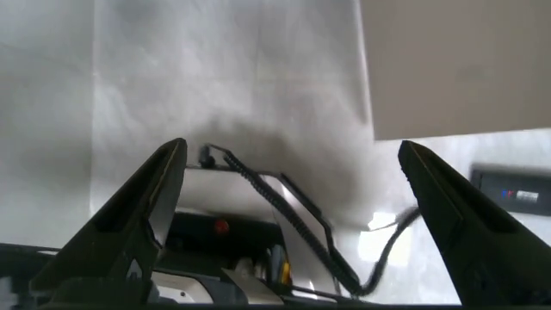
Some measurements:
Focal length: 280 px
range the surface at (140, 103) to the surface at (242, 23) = 42 cm
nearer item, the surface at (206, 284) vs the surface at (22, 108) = the surface at (206, 284)
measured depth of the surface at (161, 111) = 89 cm
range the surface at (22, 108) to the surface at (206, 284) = 62 cm
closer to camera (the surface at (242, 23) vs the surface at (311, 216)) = the surface at (311, 216)
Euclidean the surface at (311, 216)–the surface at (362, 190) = 25 cm
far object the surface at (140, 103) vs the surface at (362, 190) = the surface at (140, 103)
